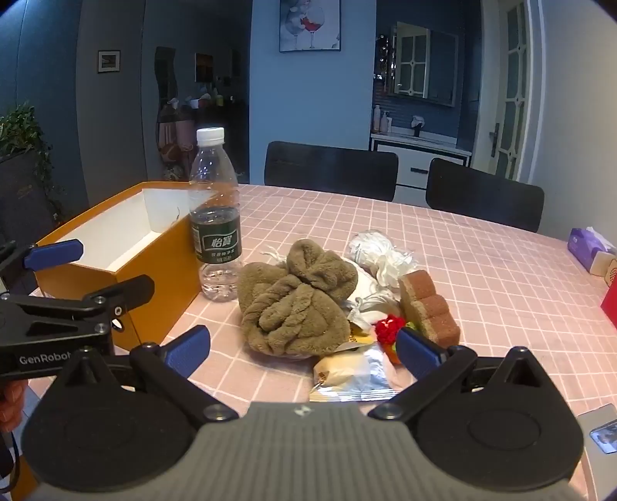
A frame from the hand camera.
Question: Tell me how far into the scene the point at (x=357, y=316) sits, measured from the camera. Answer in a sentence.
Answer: The point at (x=357, y=316) lies at roughly 29.9 cm from the camera.

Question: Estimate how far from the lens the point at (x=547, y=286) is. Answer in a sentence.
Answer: From the look of it, the point at (x=547, y=286) is 43.3 cm from the camera.

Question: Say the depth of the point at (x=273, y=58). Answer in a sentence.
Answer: Looking through the camera, the point at (x=273, y=58) is about 169.8 cm away.

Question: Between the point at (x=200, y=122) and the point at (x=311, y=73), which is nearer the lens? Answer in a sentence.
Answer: From the camera's viewpoint, the closer of the point at (x=311, y=73) and the point at (x=200, y=122) is the point at (x=311, y=73).

